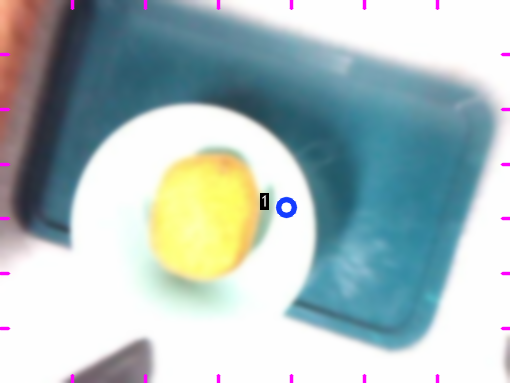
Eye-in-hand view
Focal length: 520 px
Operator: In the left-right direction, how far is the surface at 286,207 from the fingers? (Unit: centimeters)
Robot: left 2.3
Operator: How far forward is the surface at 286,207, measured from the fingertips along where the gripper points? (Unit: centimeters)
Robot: 15.9
